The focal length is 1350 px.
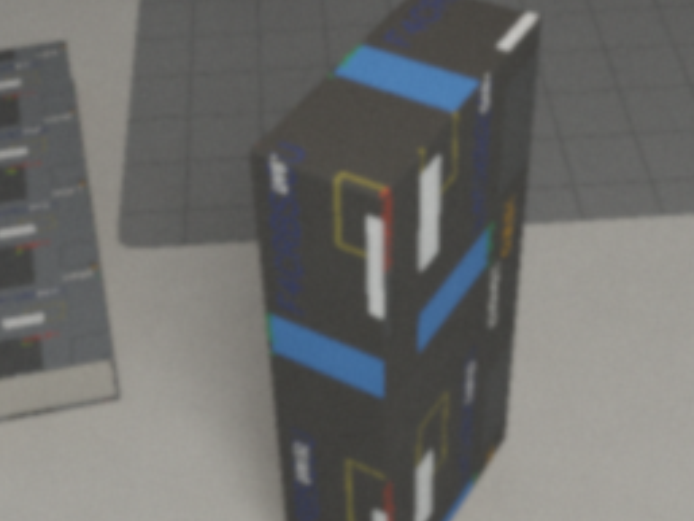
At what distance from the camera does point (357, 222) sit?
0.334 meters

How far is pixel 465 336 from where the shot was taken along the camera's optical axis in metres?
0.419

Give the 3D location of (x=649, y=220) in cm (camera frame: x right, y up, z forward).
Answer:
(13.2, 1.8, 59.4)

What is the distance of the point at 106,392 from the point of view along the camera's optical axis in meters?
0.523

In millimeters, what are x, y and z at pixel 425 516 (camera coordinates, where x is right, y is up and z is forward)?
(26, -85, 448)

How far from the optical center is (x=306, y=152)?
337 mm

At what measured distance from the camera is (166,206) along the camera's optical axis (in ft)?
1.995

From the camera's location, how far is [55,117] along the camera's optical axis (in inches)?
24.47

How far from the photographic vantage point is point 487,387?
18.09 inches

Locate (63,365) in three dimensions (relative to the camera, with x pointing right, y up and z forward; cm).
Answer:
(-10.7, -4.0, 50.6)

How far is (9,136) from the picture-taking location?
0.612 meters

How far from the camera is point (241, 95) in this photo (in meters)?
0.669
